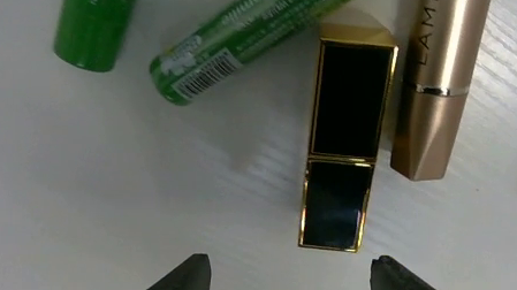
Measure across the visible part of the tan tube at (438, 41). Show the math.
Actual size ~ 2.0 cm
Edge pixels: (410, 34), (478, 51)
Size in the image = sqrt((478 - 410)**2 + (51 - 34)**2) = 70 px
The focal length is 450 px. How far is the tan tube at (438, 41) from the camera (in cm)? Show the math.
Depth = focal length * actual size / size in the image = 450 * 2.0 / 70 = 12.9 cm
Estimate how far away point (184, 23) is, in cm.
14.5
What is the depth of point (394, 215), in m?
0.18
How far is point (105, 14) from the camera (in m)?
0.13
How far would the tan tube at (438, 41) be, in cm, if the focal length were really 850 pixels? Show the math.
Depth = focal length * actual size / size in the image = 850 * 2.0 / 70 = 24.3 cm
